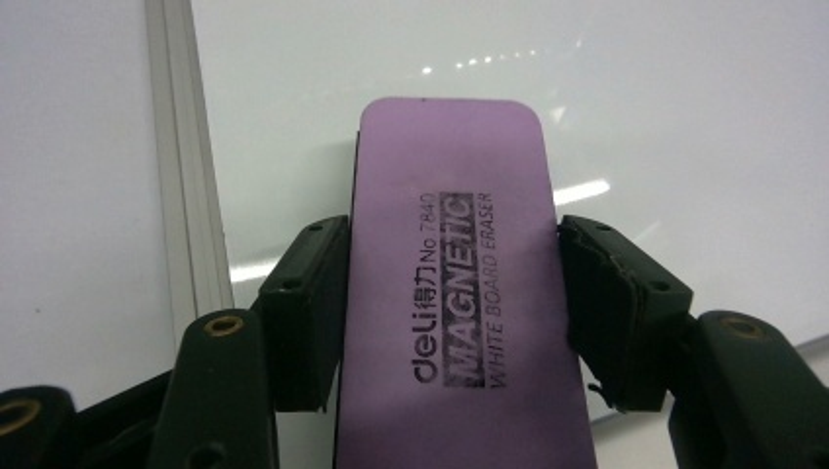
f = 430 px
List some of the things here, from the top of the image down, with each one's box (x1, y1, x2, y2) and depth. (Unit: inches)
whiteboard: [194, 0, 829, 344], 6.4 in
whiteboard: [0, 0, 174, 408], 5.4 in

